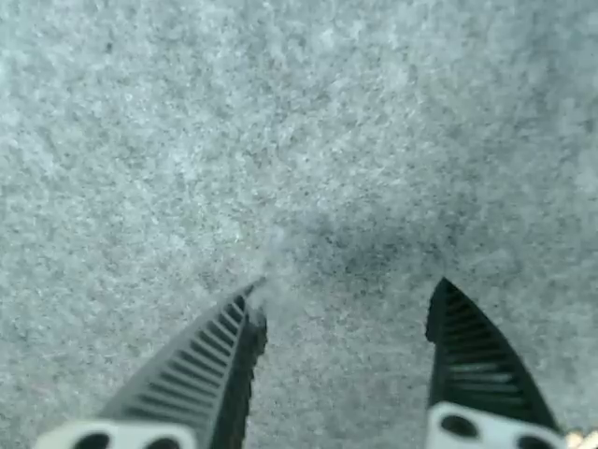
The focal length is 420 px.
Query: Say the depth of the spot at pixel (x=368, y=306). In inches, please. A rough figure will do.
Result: The spot at pixel (x=368, y=306) sits about 6 in away.
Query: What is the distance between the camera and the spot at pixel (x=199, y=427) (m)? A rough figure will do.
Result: Its depth is about 0.07 m.
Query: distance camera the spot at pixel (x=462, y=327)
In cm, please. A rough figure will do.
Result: It's roughly 10 cm from the lens.
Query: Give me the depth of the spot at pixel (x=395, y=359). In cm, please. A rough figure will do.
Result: Its depth is about 17 cm.
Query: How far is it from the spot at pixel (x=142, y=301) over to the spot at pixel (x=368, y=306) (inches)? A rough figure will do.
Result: Roughly 3 in in a straight line.
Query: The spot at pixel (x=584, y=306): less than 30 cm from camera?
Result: yes
